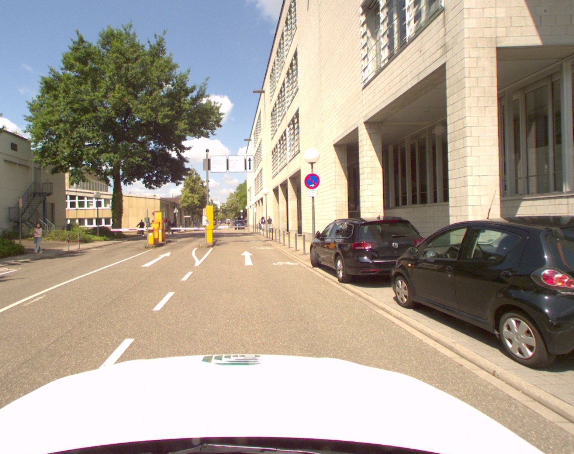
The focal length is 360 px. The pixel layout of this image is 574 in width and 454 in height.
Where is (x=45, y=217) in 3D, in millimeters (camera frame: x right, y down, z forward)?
(-21505, -829, 28733)

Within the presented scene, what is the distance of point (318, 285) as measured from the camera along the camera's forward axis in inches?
333

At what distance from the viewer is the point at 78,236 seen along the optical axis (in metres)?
23.2

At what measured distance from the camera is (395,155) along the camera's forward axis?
19.6 metres

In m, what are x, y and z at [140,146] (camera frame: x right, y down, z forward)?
(-14.40, -7.73, 32.85)

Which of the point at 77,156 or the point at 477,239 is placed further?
the point at 77,156

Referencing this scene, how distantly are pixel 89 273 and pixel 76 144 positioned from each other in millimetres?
19080

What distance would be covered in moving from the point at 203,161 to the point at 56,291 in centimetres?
1583

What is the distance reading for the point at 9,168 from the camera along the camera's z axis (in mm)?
24819

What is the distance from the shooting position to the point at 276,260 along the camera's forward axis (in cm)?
1339

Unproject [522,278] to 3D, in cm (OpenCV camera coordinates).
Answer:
(229, 50, 405)

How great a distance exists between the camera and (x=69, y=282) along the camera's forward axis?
836cm

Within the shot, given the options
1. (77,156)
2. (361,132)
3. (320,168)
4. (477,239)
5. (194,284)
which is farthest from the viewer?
(77,156)

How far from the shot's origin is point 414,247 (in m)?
5.91

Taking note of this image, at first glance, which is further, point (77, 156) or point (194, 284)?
point (77, 156)

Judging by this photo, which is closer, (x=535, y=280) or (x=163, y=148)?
(x=535, y=280)

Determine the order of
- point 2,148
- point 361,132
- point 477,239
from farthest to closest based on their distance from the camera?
point 2,148
point 361,132
point 477,239

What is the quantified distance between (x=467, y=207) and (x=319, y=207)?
12.1 m

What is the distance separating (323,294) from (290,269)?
3.69m

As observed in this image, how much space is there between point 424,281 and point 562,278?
1.88 m

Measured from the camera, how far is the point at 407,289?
20.5 feet

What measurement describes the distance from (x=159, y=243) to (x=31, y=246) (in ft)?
24.7

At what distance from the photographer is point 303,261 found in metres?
12.9
